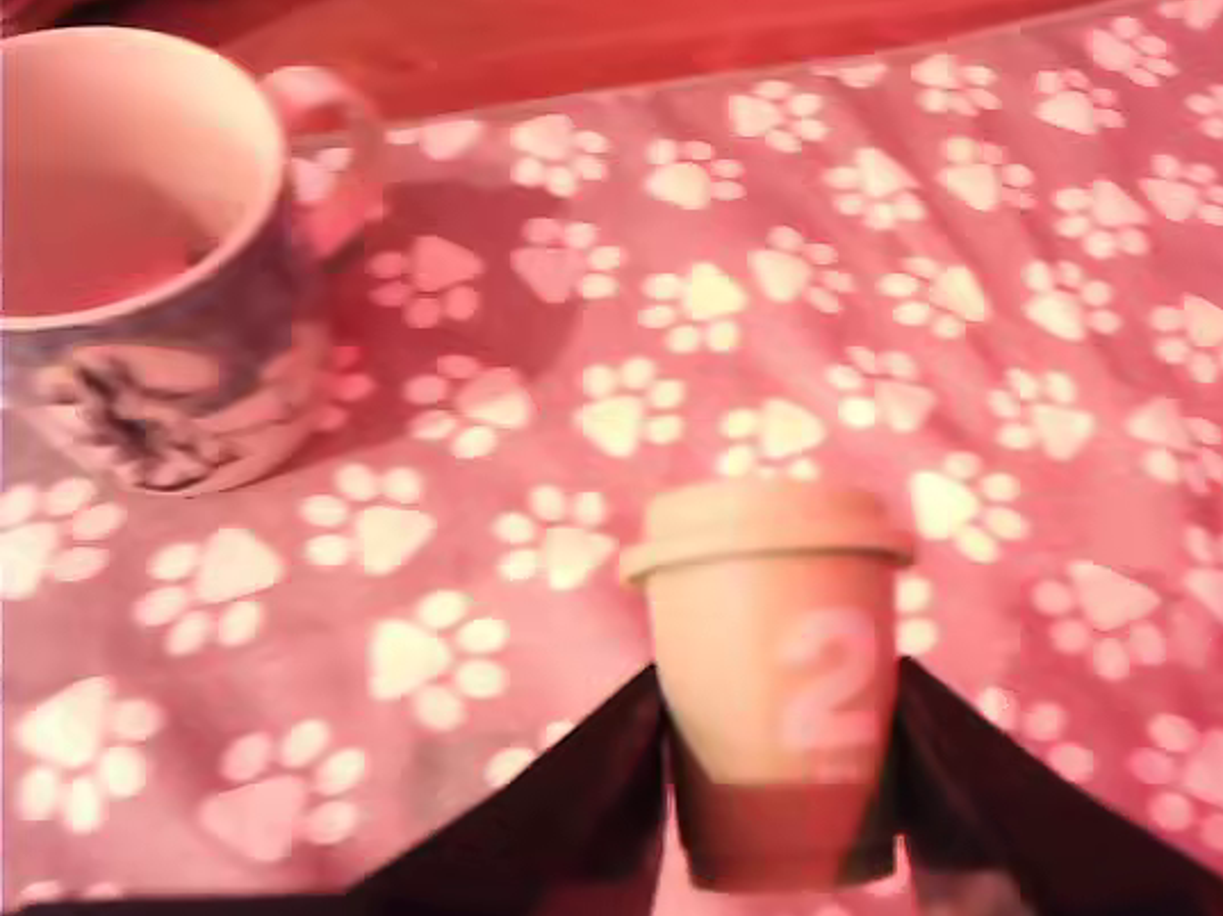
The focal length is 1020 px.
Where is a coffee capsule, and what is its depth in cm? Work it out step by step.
Position in the image: (768, 673)
Edge pixels: (765, 479), (765, 892)
Span in the image = 892 - 479 = 413 px
True span ~ 4.2 cm
Distance from the camera = focal length * true span / span in the image = 1020 * 4.2 / 413 = 10.4 cm
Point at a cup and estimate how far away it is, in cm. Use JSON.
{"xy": [144, 254], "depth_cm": 27.4}
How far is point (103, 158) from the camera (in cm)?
24.9
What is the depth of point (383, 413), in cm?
27.9
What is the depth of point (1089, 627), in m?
0.271
